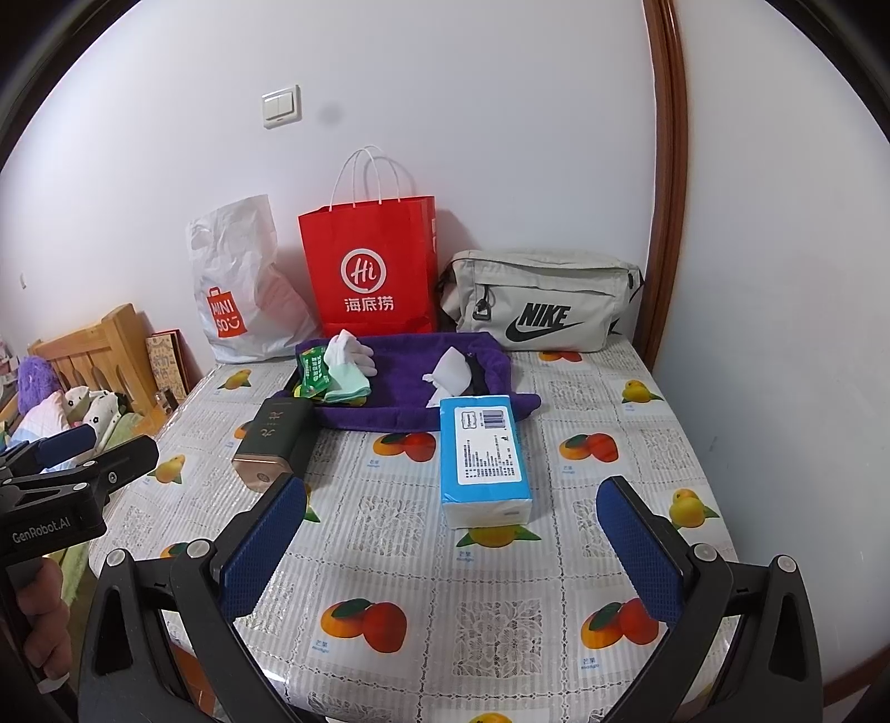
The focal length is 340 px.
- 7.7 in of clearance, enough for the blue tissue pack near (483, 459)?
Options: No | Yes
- Yes
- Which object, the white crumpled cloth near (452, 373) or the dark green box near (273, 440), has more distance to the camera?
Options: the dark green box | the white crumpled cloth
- the white crumpled cloth
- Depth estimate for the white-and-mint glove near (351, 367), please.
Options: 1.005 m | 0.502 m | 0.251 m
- 0.502 m
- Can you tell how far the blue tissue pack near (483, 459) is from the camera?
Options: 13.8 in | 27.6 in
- 13.8 in
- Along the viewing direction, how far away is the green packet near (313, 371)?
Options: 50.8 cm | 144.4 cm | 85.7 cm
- 50.8 cm
